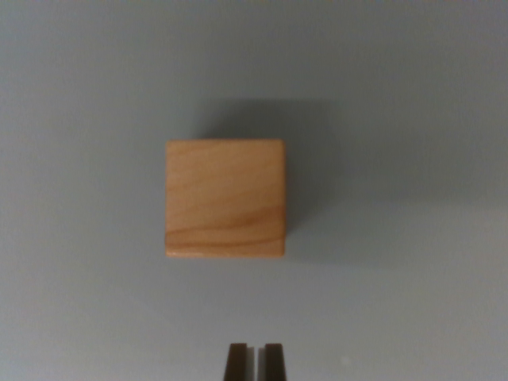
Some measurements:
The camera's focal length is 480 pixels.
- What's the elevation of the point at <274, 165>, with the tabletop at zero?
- Approximately 43 mm
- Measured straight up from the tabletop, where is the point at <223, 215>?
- Approximately 43 mm
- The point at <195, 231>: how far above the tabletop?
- Approximately 43 mm
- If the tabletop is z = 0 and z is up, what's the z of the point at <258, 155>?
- Approximately 43 mm
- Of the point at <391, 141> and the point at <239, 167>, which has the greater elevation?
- The point at <239, 167>
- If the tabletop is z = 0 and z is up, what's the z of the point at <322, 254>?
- Approximately 0 mm
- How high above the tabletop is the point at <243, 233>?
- Approximately 43 mm
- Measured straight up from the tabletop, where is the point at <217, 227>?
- Approximately 43 mm
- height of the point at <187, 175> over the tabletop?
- Approximately 43 mm
